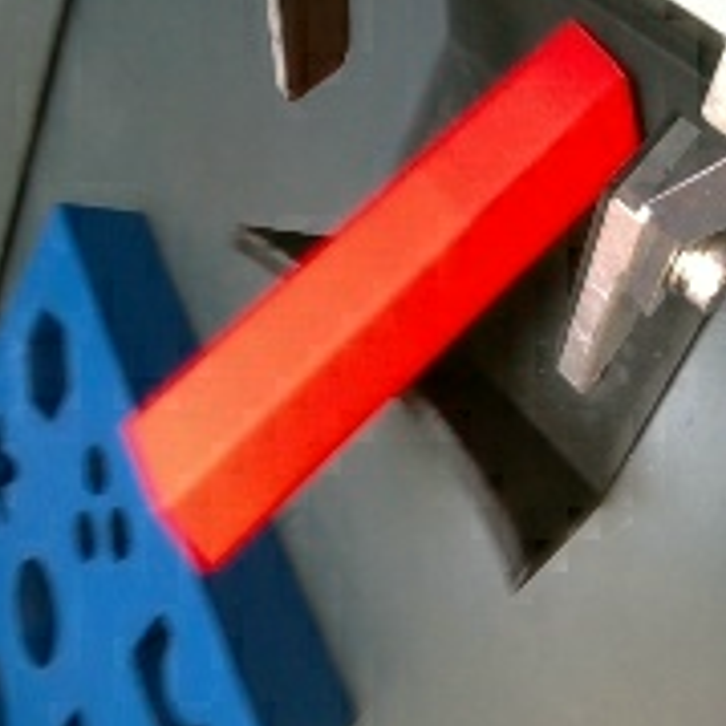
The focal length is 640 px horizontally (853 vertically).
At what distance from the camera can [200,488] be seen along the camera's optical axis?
6.24 inches

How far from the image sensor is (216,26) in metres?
0.317

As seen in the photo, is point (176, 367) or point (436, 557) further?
point (176, 367)

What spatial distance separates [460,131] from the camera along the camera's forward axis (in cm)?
17.4

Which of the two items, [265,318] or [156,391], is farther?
[156,391]

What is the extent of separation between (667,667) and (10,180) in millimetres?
426

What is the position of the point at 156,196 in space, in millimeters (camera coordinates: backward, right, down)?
(-349, -113, -69)

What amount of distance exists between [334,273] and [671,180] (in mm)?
90

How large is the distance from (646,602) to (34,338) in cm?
30.3

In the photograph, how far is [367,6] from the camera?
0.264m

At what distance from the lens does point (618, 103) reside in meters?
0.172

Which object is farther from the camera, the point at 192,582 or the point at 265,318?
the point at 192,582

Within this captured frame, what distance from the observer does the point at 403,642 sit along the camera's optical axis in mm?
268

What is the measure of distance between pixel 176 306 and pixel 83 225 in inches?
2.12

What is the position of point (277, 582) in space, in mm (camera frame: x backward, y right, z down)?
(-291, -38, 73)

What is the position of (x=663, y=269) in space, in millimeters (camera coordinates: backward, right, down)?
(-108, 53, -12)

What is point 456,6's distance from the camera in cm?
22.2

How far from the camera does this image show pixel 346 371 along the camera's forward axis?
6.48 inches

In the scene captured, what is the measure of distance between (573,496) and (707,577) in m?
0.048

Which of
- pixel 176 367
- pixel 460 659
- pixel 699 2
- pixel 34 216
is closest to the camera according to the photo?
pixel 699 2

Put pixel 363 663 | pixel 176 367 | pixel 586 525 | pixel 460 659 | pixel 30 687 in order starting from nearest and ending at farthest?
pixel 586 525 < pixel 460 659 < pixel 363 663 < pixel 176 367 < pixel 30 687

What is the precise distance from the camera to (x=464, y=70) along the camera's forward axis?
232 mm

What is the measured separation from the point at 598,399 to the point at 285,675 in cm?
15.4
